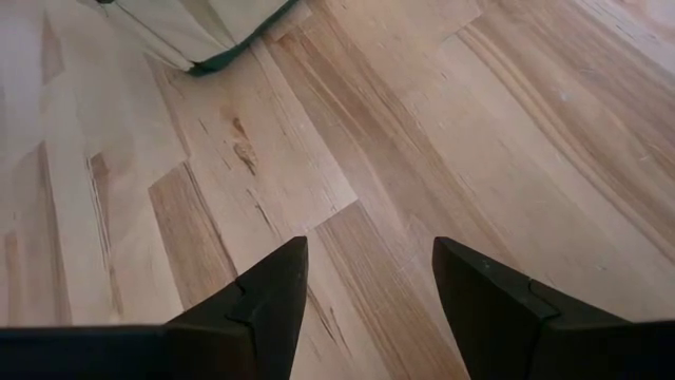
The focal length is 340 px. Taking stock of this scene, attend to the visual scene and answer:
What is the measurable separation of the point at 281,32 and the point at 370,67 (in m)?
0.085

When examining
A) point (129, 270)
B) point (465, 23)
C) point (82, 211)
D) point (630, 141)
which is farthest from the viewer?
point (82, 211)

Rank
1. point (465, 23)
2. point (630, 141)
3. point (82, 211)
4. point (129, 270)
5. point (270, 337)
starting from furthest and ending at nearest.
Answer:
point (82, 211) > point (129, 270) > point (465, 23) > point (630, 141) > point (270, 337)

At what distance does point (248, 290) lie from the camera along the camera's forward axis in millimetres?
68

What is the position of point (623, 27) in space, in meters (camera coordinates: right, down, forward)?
(0.150, -0.087, 0.181)

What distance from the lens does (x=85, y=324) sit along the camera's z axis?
0.238 m

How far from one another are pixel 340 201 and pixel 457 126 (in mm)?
81

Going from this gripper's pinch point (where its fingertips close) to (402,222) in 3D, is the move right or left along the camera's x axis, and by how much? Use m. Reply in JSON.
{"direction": "right", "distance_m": 0.022}

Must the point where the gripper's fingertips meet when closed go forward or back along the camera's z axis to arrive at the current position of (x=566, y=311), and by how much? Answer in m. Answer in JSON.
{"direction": "back", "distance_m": 0.049}

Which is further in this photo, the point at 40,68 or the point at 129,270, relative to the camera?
the point at 40,68

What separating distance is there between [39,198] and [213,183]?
0.184m

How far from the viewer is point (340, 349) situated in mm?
180

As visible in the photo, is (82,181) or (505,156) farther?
(82,181)

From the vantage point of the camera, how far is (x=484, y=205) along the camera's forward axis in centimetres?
17.8

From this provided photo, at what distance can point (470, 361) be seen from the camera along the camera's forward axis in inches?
3.26

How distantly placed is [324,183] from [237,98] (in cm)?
10.3

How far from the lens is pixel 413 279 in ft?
0.585

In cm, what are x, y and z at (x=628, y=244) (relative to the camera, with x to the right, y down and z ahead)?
(13.0, 2.5, 15.4)

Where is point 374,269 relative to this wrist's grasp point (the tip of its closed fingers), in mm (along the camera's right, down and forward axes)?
(6, 25, 77)

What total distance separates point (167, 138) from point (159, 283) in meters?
0.111

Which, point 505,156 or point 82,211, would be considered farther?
point 82,211

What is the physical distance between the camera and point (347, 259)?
0.632 ft

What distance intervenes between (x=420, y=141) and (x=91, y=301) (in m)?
0.256

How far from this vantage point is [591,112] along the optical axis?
6.88 inches

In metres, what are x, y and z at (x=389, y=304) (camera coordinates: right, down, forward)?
(0.024, 0.060, 0.179)

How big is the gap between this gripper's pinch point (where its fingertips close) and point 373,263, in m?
0.081

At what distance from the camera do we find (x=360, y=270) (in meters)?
0.189
